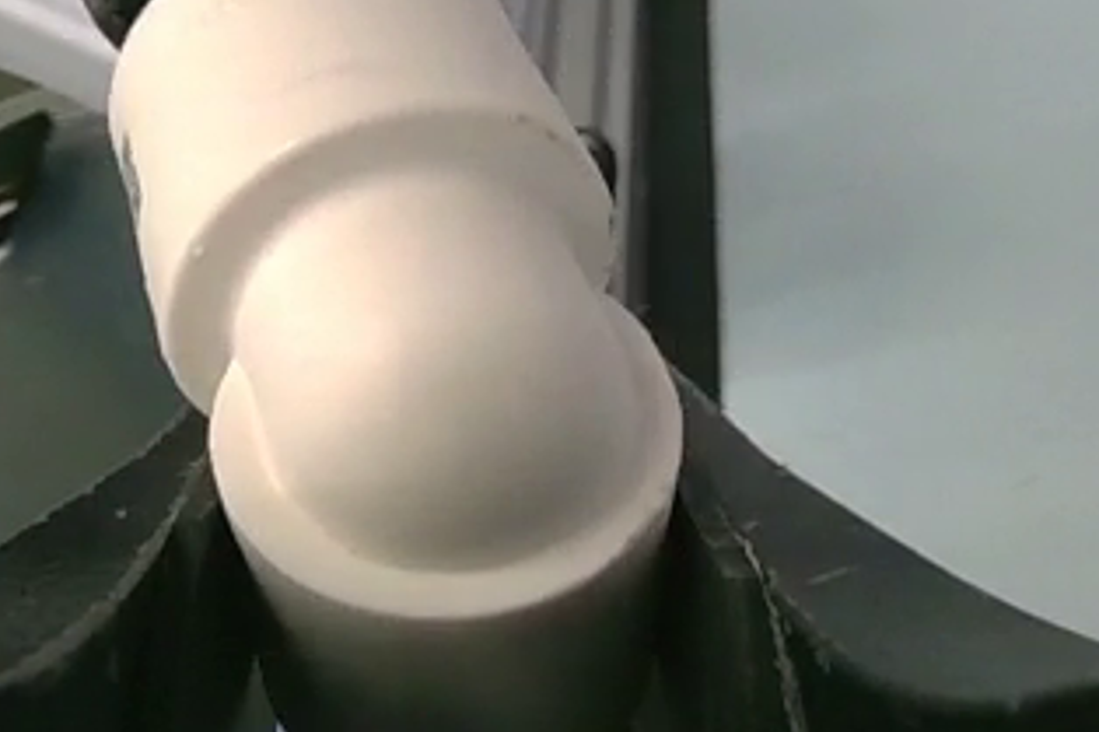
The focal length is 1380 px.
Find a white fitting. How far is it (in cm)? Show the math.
Location: (365, 190)
Edges: (212, 423), (605, 296)
Size in pixels = sqrt((605 - 212)**2 + (423 - 296)**2) = 413 px
Physical size ~ 3.1 cm
Depth = focal length * physical size / size in pixels = 1380 * 3.1 / 413 = 10.4 cm
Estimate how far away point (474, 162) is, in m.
0.11
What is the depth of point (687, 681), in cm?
9.1
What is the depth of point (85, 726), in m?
0.07
